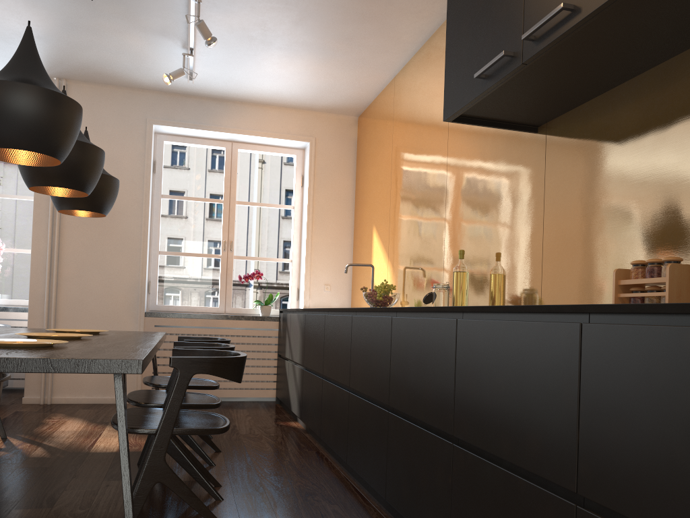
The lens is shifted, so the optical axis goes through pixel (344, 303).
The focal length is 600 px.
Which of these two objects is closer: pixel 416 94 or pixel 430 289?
pixel 430 289

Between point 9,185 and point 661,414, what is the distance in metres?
62.2

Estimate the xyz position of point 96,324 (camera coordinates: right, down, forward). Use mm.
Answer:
(-2167, 182, 5201)

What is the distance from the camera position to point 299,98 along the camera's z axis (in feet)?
17.7

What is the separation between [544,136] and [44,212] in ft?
13.8

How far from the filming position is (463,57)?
8.20ft

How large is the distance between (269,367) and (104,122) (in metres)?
2.63

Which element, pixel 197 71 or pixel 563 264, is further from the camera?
pixel 197 71

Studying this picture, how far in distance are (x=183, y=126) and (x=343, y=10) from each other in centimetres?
217

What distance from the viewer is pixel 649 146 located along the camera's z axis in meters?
2.10

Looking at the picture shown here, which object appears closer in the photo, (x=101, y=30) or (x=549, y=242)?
(x=549, y=242)

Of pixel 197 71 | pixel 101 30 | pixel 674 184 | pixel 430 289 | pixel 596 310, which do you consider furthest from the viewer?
pixel 197 71

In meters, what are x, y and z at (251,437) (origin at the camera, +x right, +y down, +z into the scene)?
(-0.64, 0.90, 4.03)

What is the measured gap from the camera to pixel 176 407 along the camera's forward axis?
7.17ft

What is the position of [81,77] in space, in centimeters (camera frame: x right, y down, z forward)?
(-225, -193, 509)

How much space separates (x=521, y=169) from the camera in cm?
291

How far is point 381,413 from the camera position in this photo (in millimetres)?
2628

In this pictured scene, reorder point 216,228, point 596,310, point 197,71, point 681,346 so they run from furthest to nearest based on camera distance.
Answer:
point 216,228 > point 197,71 > point 596,310 > point 681,346

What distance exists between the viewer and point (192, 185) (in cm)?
5509

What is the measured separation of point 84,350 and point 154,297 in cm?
343

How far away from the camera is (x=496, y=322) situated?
5.53ft

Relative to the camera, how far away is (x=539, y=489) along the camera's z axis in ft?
4.77

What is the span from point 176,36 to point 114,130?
1354 millimetres
